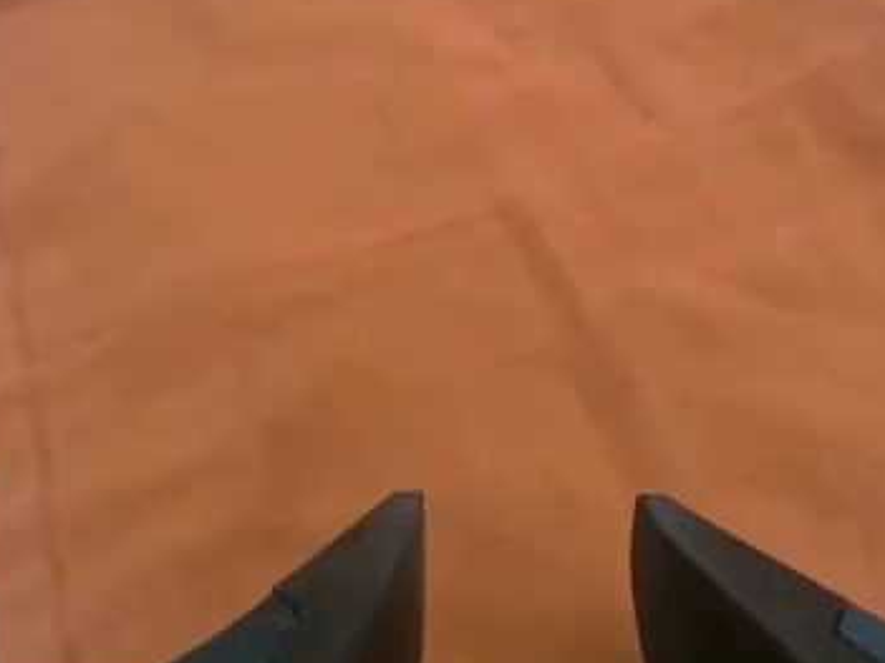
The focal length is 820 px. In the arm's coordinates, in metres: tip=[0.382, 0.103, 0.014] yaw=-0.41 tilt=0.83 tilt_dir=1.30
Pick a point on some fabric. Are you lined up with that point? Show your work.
Fabric: at (540, 218)
Spot straight below the gripper: (550, 568)
Gap right in the image ≈ 0.001 m
Gap up in the image ≈ 0.070 m
Image right, in the arm's axes = (cos(yaw), sin(yaw)) = (cos(-0.41), sin(-0.41)) = (0.917, -0.399)
Image up, in the arm's axes = (-sin(yaw), cos(yaw)) = (0.399, 0.917)
Move = gap right * image right + gap up * image up = 0.001 * (0.917, -0.399) + 0.070 * (0.399, 0.917) = (0.029, 0.064) m
Goal = tip + move = (0.382, 0.103) + (0.029, 0.064) = (0.411, 0.167) m
Distance to move = sqrt(0.029^2 + 0.064^2) = 0.070 m
Lined up (within 0.02 m)? 0.070 >= 0.02, so no
